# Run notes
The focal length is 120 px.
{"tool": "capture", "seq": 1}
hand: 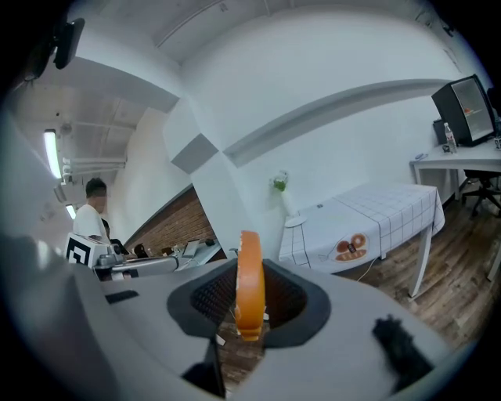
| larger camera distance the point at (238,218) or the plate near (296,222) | the point at (238,218) |
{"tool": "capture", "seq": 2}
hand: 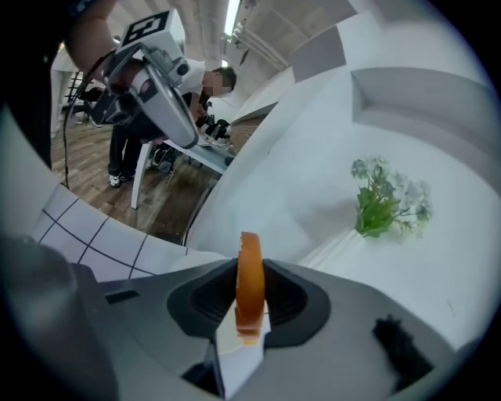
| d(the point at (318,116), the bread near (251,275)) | 485mm |
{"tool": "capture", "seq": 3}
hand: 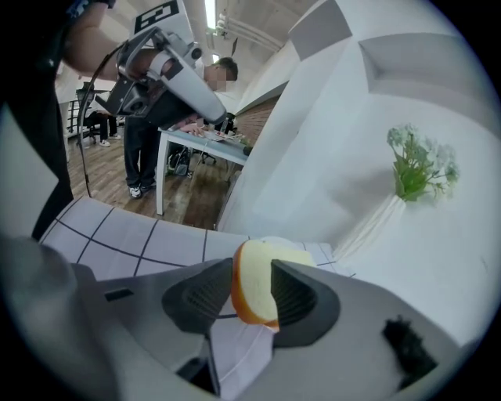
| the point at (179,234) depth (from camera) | 131mm |
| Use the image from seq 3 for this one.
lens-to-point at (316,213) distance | 431mm |
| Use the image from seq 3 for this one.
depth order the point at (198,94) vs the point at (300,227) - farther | the point at (300,227) |
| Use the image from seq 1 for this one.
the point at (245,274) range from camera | 92mm |
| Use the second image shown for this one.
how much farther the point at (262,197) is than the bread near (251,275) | 341mm |
